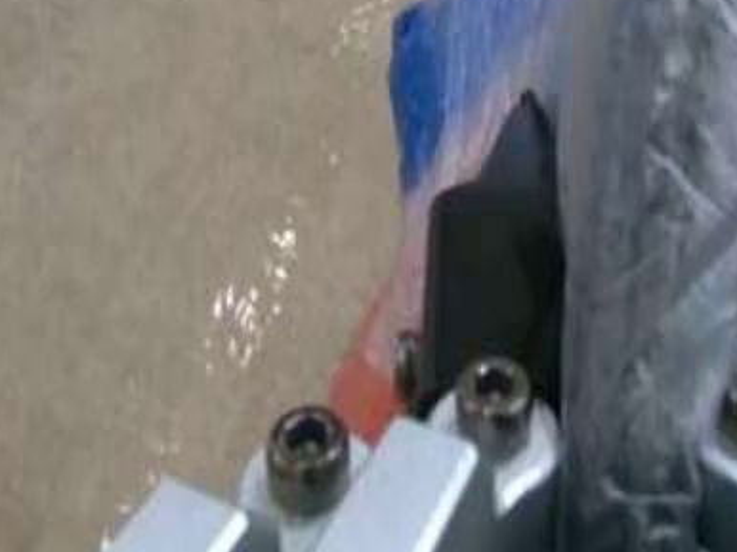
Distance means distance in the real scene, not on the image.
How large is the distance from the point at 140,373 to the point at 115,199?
0.11m

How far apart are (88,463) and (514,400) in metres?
0.45

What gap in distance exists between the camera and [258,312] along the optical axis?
55.1 cm

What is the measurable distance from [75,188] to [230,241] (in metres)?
0.11

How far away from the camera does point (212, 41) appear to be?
0.67 meters

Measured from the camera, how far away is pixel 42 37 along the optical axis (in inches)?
27.23

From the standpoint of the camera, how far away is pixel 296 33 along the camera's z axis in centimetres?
66.9

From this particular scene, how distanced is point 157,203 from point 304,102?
0.11 metres

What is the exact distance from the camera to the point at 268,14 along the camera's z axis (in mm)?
681

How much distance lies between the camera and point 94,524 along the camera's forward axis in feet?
1.63

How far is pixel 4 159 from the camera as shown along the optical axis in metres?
0.63

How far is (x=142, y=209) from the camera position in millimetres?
599

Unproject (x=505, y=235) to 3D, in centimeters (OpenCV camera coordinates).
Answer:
(1.7, -0.4, 11.2)

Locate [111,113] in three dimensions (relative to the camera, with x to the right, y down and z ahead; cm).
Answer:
(-16.9, -8.3, 64.6)

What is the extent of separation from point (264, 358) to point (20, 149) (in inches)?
8.63

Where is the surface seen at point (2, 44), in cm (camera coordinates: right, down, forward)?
(-25.8, -12.5, 69.1)

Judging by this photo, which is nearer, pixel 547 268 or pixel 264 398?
pixel 547 268

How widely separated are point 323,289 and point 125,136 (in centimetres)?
17.2

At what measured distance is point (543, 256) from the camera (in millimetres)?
111
